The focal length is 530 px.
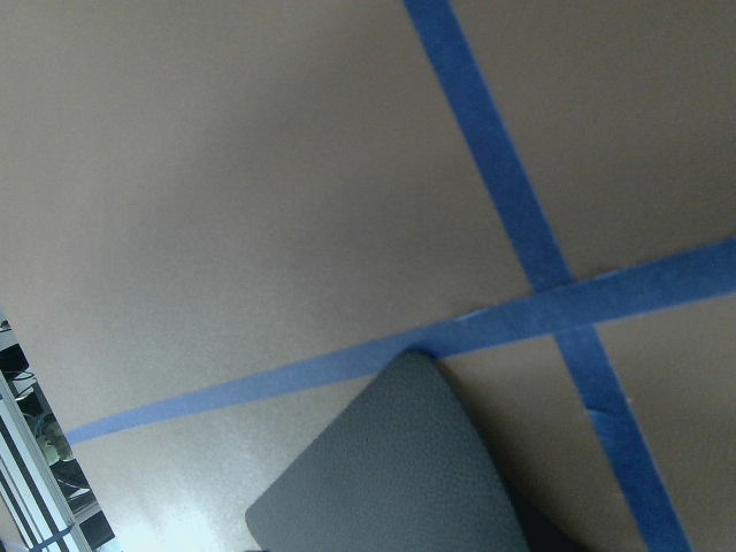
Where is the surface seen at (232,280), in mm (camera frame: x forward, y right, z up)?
(207, -53, -2)

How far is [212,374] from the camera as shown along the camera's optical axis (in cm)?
24.0

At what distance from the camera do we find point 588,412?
131mm

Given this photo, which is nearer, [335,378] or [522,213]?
[522,213]

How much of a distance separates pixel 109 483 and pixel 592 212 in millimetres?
388

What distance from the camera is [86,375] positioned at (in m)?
0.338

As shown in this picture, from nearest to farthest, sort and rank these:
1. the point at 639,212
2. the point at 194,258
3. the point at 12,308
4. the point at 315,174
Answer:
the point at 639,212 → the point at 315,174 → the point at 194,258 → the point at 12,308

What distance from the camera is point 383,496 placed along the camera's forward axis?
0.598ft

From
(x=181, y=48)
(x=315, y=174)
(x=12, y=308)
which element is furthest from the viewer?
(x=12, y=308)

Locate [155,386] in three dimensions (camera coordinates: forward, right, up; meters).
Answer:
(0.280, -0.112, -0.060)

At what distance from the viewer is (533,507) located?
0.492 ft

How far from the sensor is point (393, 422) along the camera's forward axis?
0.171 meters

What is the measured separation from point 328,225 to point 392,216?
2.6 cm

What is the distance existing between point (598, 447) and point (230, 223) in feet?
0.463

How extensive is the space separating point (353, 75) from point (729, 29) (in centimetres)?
8.6

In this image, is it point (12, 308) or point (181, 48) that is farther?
point (12, 308)

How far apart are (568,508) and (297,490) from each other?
0.381ft

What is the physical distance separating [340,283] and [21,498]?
106.8 cm

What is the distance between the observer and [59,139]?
26.3cm

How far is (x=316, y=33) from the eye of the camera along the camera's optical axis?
0.147m

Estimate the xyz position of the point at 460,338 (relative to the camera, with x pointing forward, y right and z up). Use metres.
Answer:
(0.149, 0.026, -0.018)

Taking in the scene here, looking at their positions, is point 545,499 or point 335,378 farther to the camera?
point 335,378

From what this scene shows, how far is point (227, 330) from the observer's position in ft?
0.726
